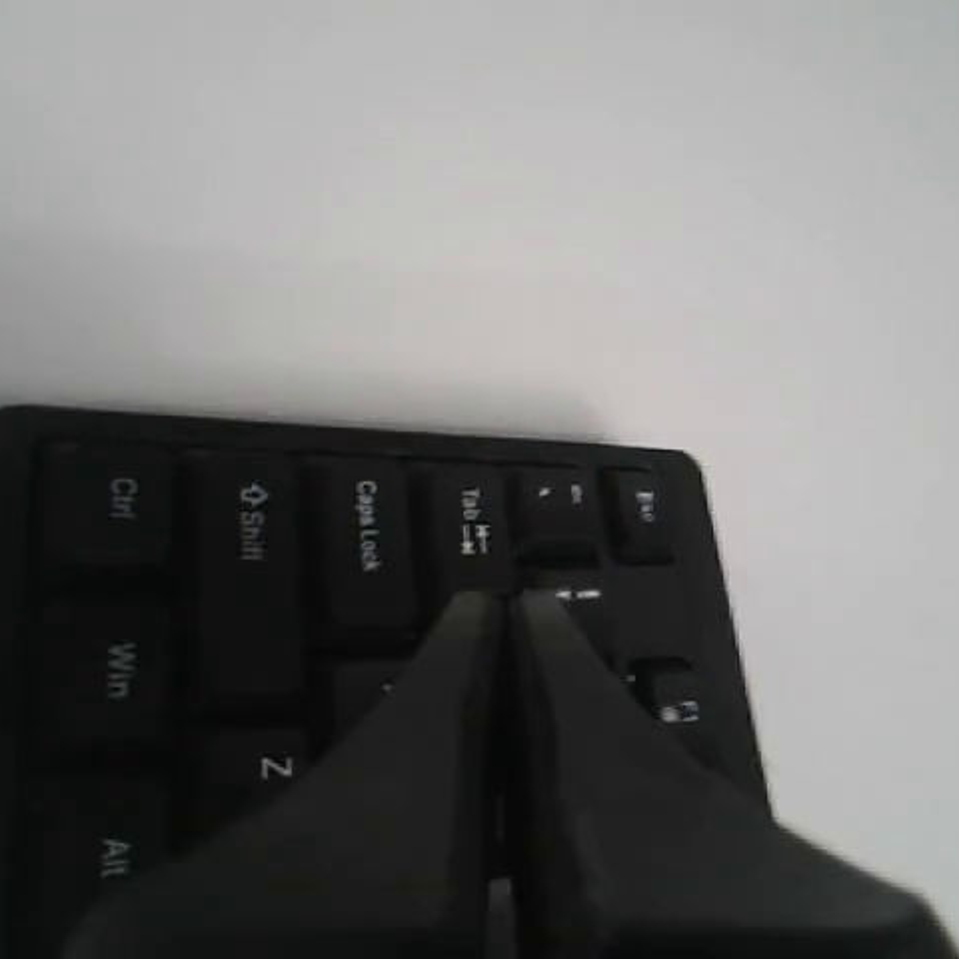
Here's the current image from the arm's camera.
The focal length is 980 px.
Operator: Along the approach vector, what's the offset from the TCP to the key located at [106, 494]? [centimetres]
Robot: About 3.3 cm along the axis.
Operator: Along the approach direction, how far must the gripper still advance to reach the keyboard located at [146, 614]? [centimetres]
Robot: Roughly 2.3 cm.
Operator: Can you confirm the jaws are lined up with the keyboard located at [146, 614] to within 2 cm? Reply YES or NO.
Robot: NO.
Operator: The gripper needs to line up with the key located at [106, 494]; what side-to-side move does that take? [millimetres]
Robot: I'd say 57 mm to the left.
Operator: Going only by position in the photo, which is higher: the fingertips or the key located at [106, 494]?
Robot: The key located at [106, 494] is higher in the photo.
